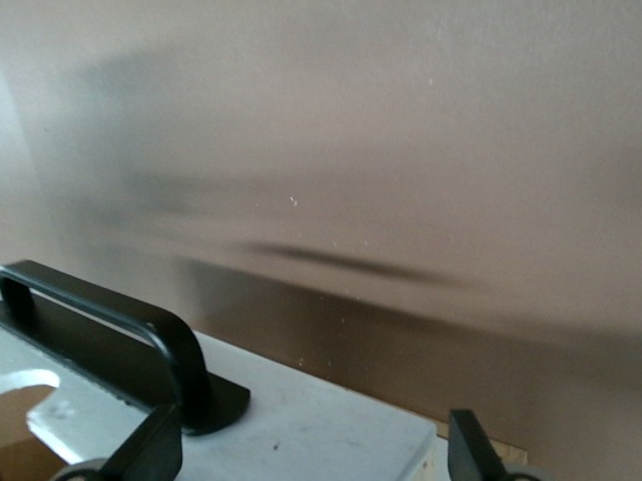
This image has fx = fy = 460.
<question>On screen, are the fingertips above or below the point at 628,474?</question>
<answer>Above</answer>
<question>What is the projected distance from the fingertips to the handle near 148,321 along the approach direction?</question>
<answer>0.4 in</answer>
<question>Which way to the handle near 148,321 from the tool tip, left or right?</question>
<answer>Left</answer>
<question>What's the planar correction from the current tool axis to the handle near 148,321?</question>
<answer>Left 2.5 in, then up 1.3 in</answer>
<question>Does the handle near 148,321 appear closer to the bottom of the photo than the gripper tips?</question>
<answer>No</answer>
